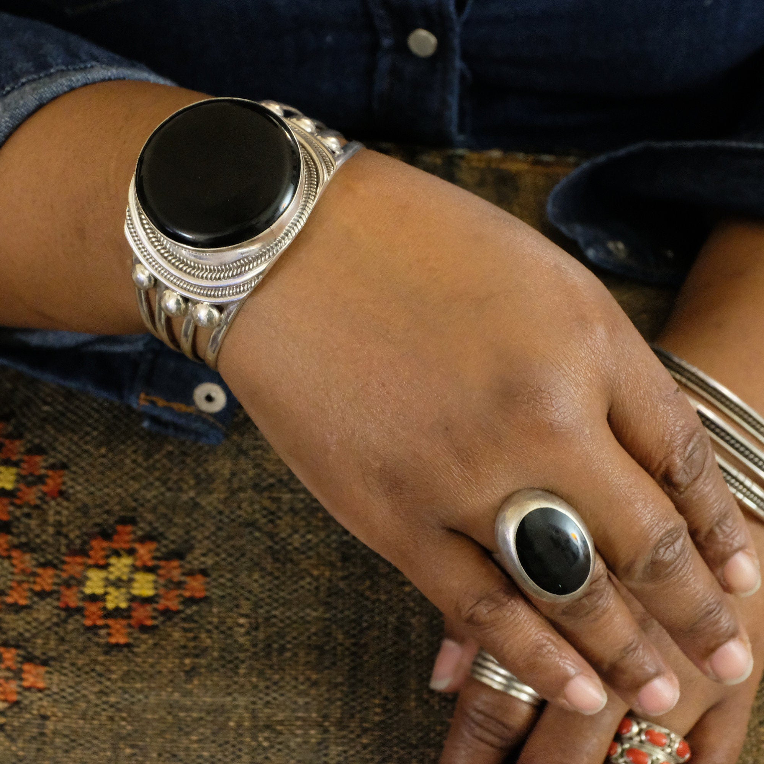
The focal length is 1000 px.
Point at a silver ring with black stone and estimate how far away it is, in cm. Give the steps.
Pixel: (545, 546)
Opposite edges: (514, 493), (576, 599)
Apparent size = sqrt((576 - 514)**2 + (599 - 493)**2) = 123 px
Physical size ~ 3.0 cm
Distance from the camera = focal length * physical size / apparent size = 1000 * 3.0 / 123 = 24.4 cm
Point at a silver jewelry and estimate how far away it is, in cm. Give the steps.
Pixel: (232, 264)
Opposite edges: (147, 326), (331, 131)
Apparent size = sqrt((331 - 147)**2 + (326 - 131)**2) = 268 px
Physical size ~ 7.0 cm
Distance from the camera = focal length * physical size / apparent size = 1000 * 7.0 / 268 = 26.1 cm
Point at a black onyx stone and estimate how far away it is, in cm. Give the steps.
Pixel: (217, 172)
Opposite edges: (140, 205), (294, 140)
Apparent size = sqrt((294 - 140)**2 + (205 - 140)**2) = 167 px
Physical size ~ 4.3 cm
Distance from the camera = focal length * physical size / apparent size = 1000 * 4.3 / 167 = 25.7 cm
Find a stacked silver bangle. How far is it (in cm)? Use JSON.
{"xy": [751, 450], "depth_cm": 31.9}
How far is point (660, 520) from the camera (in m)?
0.27
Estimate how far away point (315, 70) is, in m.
0.38
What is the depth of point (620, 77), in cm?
38.5
